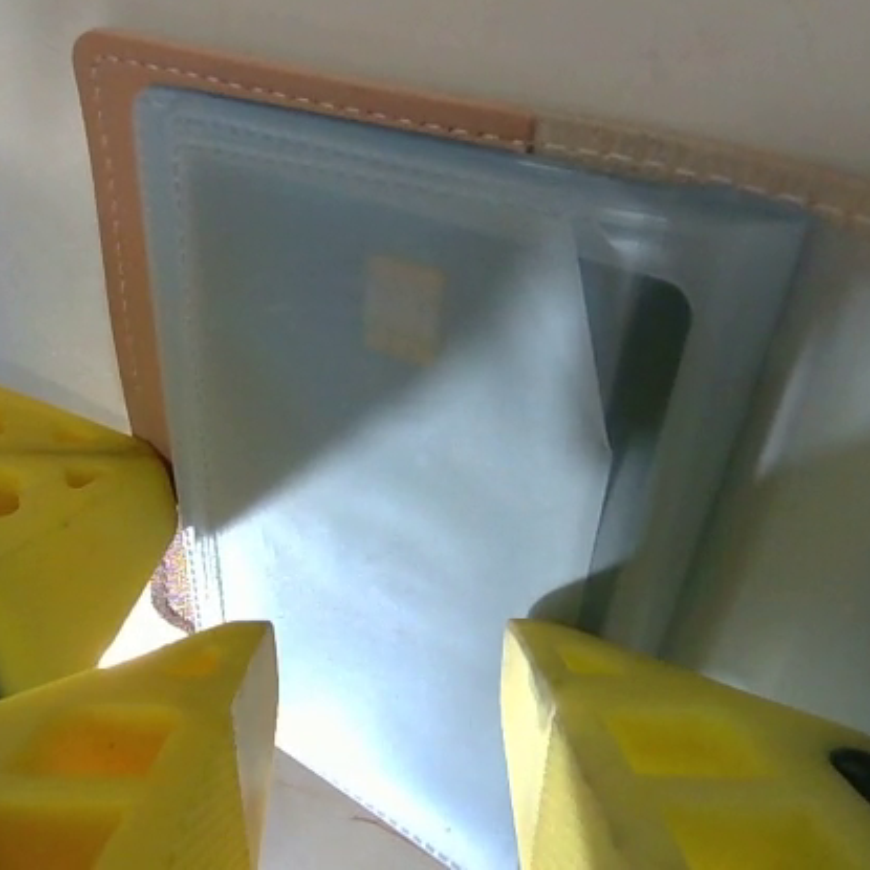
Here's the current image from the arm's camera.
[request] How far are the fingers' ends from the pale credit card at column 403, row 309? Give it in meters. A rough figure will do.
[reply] 0.04
